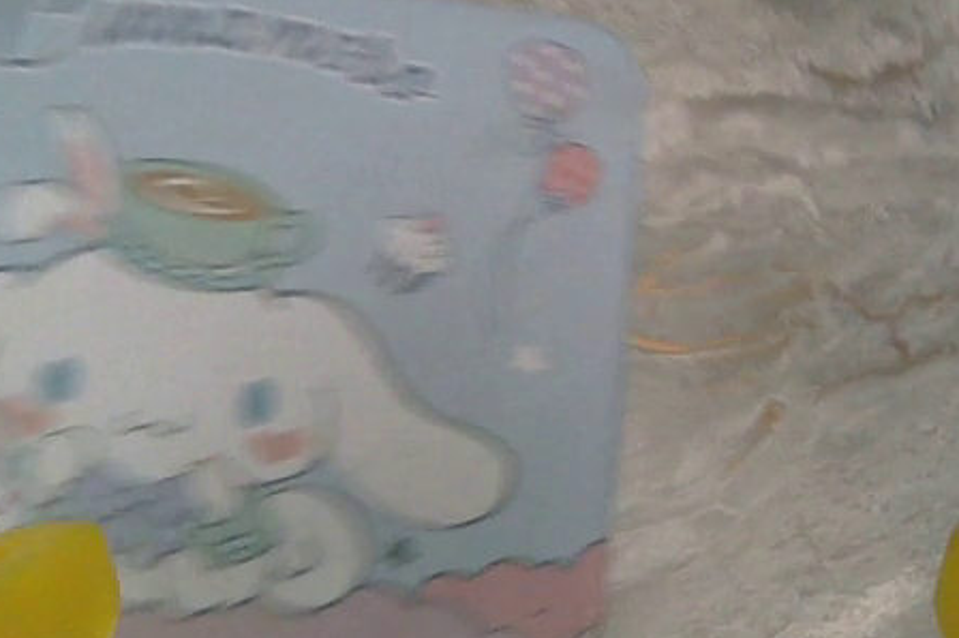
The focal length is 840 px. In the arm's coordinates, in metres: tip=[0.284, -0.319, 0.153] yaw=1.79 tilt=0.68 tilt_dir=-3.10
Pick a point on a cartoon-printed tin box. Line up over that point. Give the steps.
Cartoon-printed tin box: at (232, 266)
Where the gripper would land: (475, 521)
Offset right in the picture ≈ -0.046 m
Offset up in the picture ≈ 0.045 m
Picture right, in the arm's axes = (cos(yaw), sin(yaw)) = (cos(1.79), sin(1.79)) = (-0.217, 0.976)
Picture up, in the arm's axes = (-sin(yaw), cos(yaw)) = (-0.976, -0.217)
Move = offset right × picture right + offset up × picture up = -0.046 × (-0.217, 0.976) + 0.045 × (-0.976, -0.217) = (-0.034, -0.055) m
Target = tip + move = (0.284, -0.319) + (-0.034, -0.055) = (0.250, -0.374) m
Length of the move = √((-0.034)² + (-0.055)²) = 0.065 m
Lined up already (within 0.02 m)? 0.065 ≥ 0.02, so no
